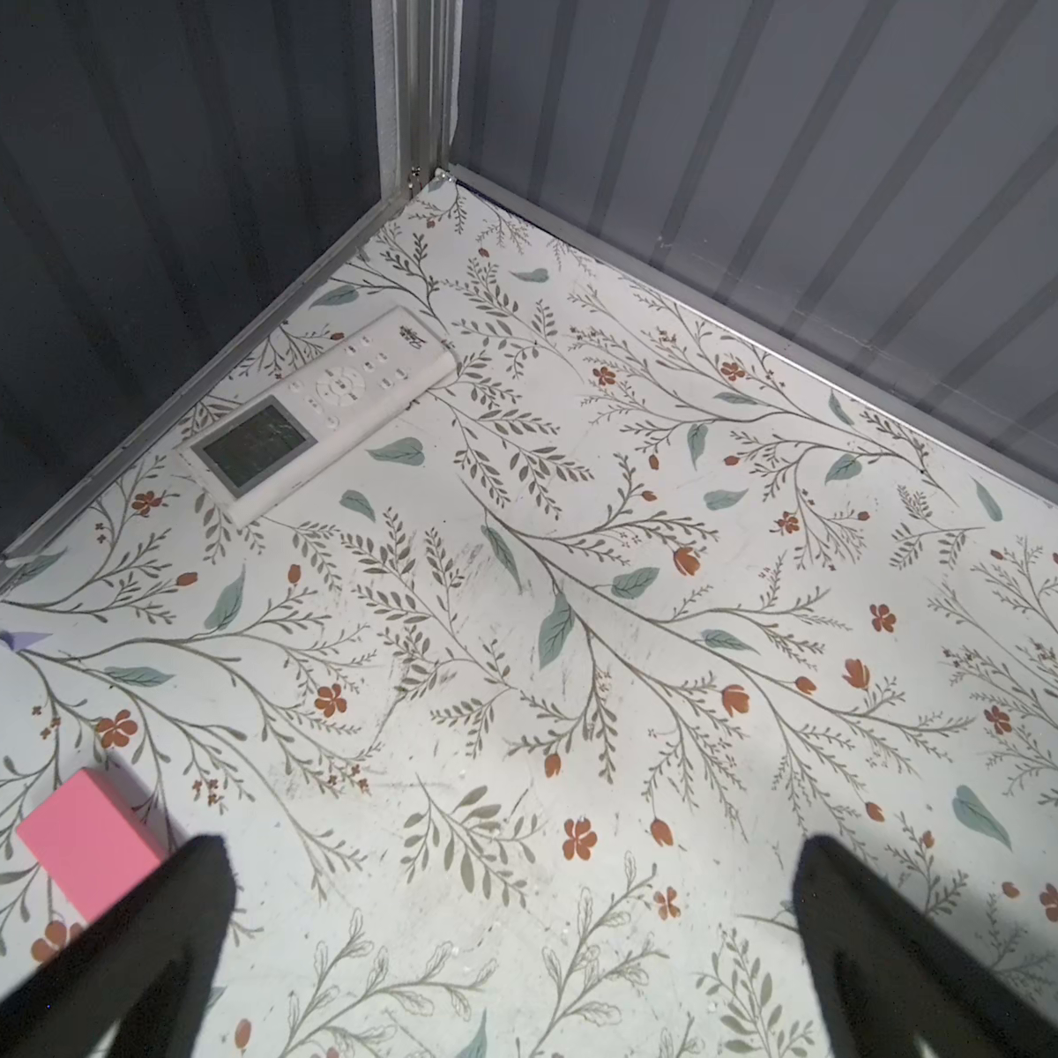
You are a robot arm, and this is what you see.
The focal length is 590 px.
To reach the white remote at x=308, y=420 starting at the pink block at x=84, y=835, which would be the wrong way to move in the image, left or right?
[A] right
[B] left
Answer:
B
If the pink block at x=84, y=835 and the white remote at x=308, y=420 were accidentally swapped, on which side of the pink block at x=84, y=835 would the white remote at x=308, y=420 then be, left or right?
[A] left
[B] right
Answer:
A
